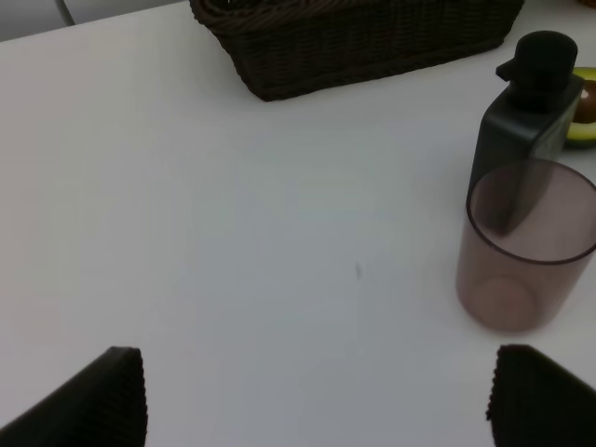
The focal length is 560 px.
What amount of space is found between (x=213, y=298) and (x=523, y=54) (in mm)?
248

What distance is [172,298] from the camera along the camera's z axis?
39.5cm

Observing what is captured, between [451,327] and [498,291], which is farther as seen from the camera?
[451,327]

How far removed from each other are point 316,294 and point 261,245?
0.058 metres

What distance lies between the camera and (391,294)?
384mm

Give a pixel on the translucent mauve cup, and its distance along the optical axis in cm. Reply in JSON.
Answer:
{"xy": [527, 247], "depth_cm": 36.5}

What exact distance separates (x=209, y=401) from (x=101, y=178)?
213mm

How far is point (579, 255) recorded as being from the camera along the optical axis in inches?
11.08

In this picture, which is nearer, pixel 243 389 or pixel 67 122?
pixel 243 389

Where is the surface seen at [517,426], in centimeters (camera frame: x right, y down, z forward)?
(3.9, 3.7, 10.2)

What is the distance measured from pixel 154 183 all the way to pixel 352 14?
20.8 cm

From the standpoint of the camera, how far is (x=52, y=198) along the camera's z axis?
0.455 m

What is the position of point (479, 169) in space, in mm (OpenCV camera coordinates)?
(123, -34, 384)

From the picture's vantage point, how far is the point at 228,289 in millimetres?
396

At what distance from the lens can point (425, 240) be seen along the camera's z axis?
0.408 metres

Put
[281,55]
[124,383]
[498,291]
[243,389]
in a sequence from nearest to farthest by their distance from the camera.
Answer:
[124,383]
[498,291]
[243,389]
[281,55]

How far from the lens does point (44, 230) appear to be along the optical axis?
1.434 feet

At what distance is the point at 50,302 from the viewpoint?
1.312ft
